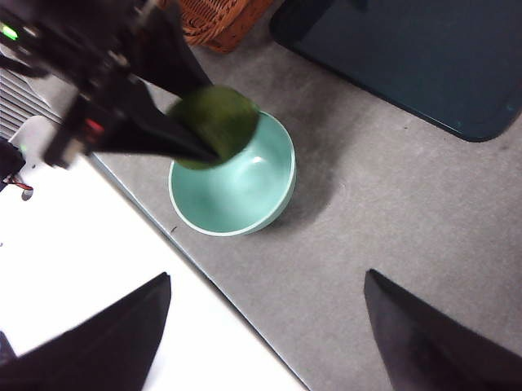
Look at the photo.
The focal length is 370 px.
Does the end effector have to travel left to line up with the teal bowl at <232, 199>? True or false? True
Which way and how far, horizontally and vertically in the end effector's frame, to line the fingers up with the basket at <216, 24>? 5.1 cm left and 9.7 cm up
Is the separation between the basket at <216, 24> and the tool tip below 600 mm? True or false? True
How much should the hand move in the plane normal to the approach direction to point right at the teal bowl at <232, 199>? 3.5 cm left and 6.6 cm down
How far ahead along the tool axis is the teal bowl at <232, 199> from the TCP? Approx. 23.8 cm
